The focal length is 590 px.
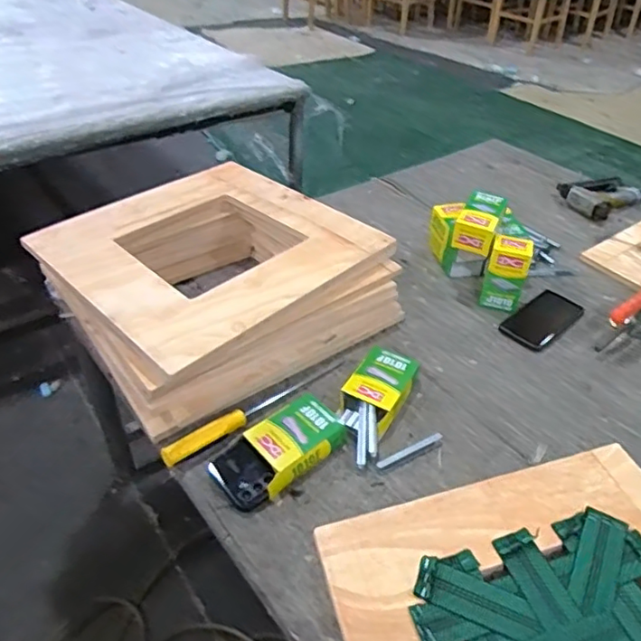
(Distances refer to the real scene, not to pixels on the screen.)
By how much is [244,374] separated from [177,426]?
0.358 ft

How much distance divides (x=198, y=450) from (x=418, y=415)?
0.973 ft

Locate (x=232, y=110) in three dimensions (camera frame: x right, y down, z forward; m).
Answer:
(-0.219, -0.527, 1.476)

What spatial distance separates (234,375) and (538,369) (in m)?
0.46

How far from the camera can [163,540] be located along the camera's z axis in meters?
1.24

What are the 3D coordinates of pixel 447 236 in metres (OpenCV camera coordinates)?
(0.228, -0.152, 1.055)

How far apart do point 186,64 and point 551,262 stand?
1179mm

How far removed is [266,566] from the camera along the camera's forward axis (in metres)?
0.67

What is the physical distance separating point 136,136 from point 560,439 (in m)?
1.15

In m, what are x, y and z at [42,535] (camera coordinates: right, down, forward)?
(-0.560, 0.433, 1.242)

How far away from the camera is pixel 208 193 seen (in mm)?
1046

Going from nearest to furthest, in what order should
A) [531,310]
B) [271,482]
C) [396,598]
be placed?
[396,598]
[271,482]
[531,310]

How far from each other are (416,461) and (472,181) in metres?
0.84

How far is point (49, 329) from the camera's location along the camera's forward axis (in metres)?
1.70

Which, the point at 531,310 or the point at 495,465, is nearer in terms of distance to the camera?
the point at 495,465

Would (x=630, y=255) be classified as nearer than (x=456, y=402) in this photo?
No

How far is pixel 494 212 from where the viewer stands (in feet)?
3.23

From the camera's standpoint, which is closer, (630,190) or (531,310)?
(531,310)

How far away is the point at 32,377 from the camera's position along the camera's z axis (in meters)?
1.61

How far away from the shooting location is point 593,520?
2.245 feet

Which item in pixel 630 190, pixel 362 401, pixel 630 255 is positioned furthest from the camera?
pixel 630 190

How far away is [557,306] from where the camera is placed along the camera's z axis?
0.99 m

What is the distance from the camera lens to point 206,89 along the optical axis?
1577mm
